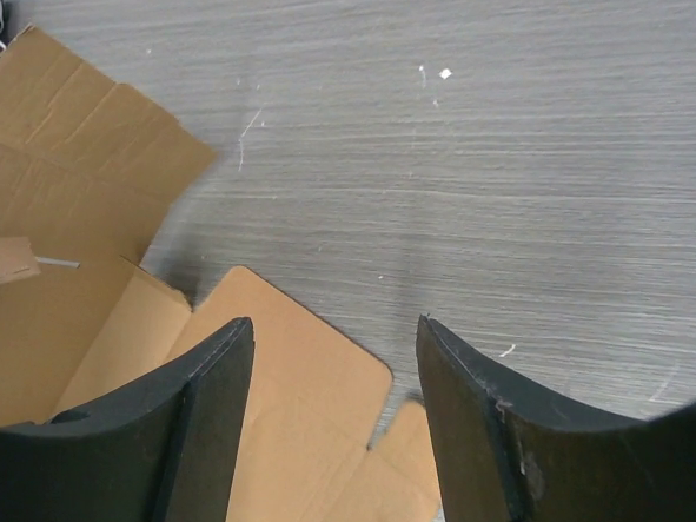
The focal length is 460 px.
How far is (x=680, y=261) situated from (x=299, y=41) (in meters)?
0.330

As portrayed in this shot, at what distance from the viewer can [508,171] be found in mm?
333

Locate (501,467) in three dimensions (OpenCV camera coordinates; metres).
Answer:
(0.024, 0.032, 0.071)

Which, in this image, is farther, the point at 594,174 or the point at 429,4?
the point at 429,4

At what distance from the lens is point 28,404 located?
353 mm

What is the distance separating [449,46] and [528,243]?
0.538 ft

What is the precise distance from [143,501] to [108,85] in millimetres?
257

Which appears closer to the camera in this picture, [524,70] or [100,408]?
[100,408]

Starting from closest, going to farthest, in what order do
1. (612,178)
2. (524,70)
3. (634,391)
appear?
1. (634,391)
2. (612,178)
3. (524,70)

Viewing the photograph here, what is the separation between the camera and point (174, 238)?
1.313ft

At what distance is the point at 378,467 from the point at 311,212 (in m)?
0.196

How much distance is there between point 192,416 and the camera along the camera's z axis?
8.7 centimetres

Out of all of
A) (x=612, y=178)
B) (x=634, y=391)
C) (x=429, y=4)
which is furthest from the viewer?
(x=429, y=4)

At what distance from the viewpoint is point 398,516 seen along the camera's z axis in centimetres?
31.6

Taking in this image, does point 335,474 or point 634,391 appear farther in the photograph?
point 335,474

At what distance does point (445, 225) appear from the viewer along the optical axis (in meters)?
0.339

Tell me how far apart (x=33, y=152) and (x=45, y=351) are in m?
0.168

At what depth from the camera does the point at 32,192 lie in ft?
0.861

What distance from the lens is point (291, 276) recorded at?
0.365 m

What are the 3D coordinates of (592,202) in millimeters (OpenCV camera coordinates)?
(165, -40, 314)

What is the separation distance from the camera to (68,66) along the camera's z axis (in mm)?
233

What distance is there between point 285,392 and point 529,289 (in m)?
0.193

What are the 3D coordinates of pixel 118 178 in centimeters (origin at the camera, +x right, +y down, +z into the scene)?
(-15.7, -5.6, 31.2)
